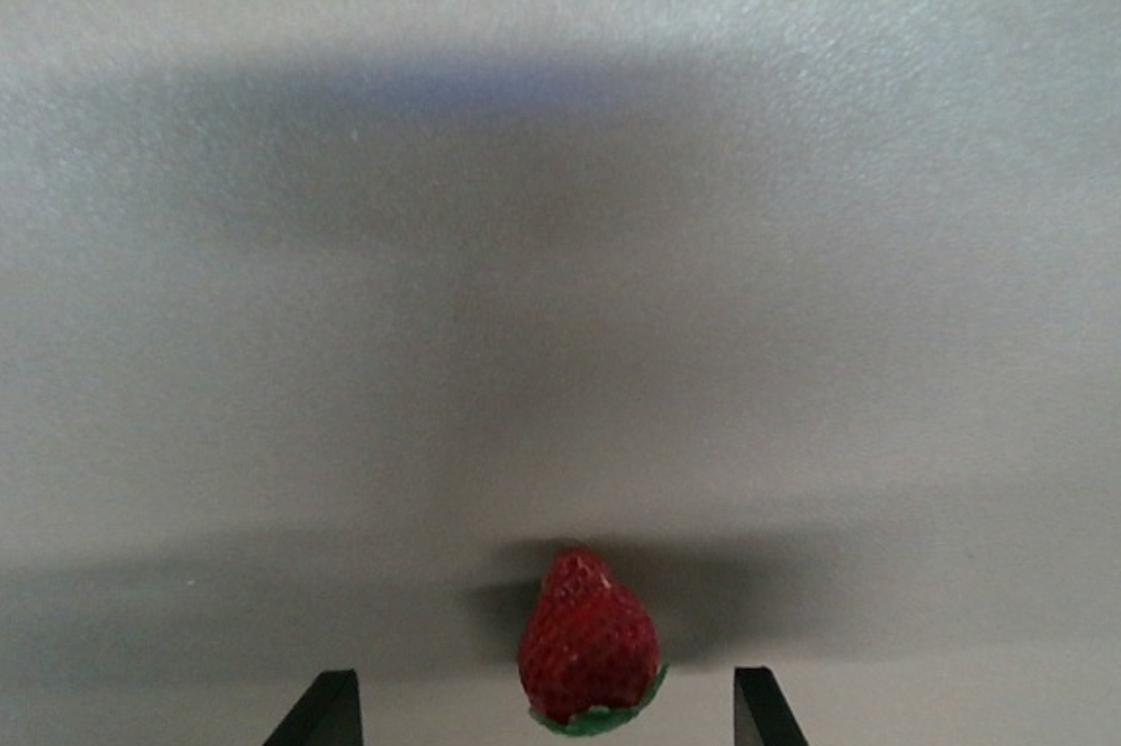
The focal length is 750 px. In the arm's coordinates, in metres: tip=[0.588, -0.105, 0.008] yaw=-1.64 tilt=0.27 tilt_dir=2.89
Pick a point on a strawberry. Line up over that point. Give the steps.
Strawberry: pixel (589, 673)
Going straight down, the gripper lands at: (548, 692)
Gap right in the image ≈ 0.009 m
Gap up in the image ≈ 0.013 m
Image right, in the arm's axes = (cos(yaw), sin(yaw)) = (cos(-1.64), sin(-1.64)) = (-0.069, -0.998)
Image up, in the arm's axes = (-sin(yaw), cos(yaw)) = (0.998, -0.069)
Move = gap right · image right + gap up · image up = 0.009 · (-0.069, -0.998) + 0.013 · (0.998, -0.069) = (0.012, -0.010) m
New position = tip + move = (0.588, -0.105) + (0.012, -0.010) = (0.600, -0.115) m
Length of the move = √(0.012² + (-0.010)²) = 0.016 m
Lined up to begin with (within 0.02 m)? 0.016 < 0.02, so yes
